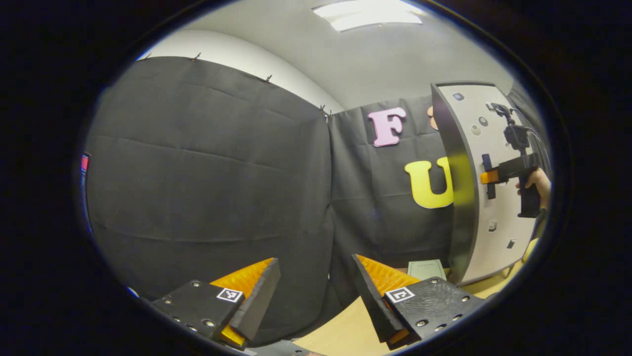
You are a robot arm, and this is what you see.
State how much farther from the camera the spot at (335, 286) is than the spot at (235, 224). In inches, please.
Answer:
It's 14.8 inches deeper.
i need the depth for the spot at (343, 64)
In inches, please.
Answer:
The depth is 63.2 inches.
Given the spot at (238, 219) and the spot at (247, 107), return the one farther from the camera.
Answer:
The more distant is the spot at (247, 107).
How far away does the spot at (303, 295) sit from the point where this was shot, in inches?
Answer:
It's roughly 28.6 inches from the lens.
Please report the distance between the lens and the spot at (229, 165). In inches, please.
Answer:
23.4 inches.
Estimate the distance that separates the spot at (343, 64) and the spot at (235, 224). In inches, please.
Answer:
I get 94.5 inches.
what's the real distance the spot at (335, 286) to the spot at (247, 107)
In inches, please.
Answer:
The distance is about 58.3 inches.
